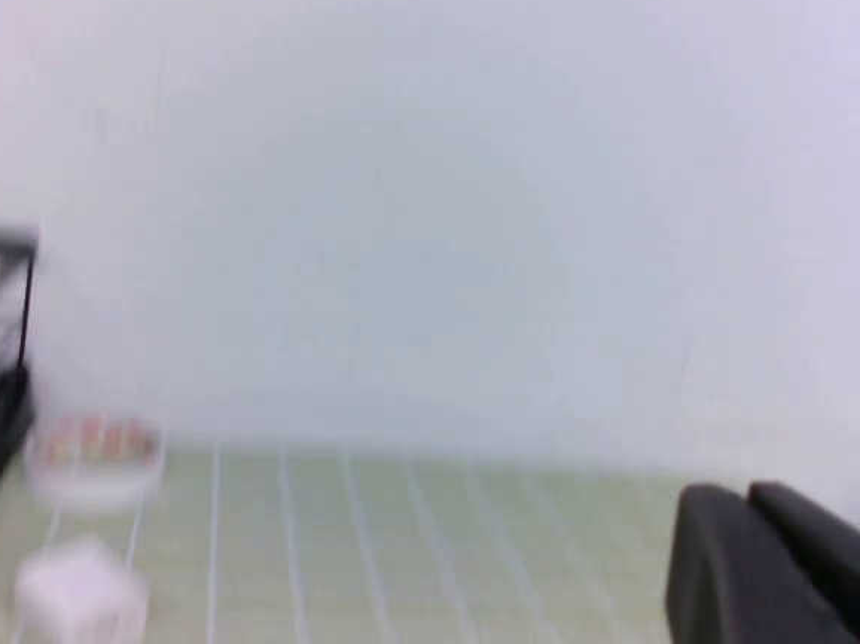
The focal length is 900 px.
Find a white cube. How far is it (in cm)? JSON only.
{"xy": [78, 595], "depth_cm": 46.8}
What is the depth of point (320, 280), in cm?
70.7
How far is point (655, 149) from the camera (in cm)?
70.5
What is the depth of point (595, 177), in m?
0.706
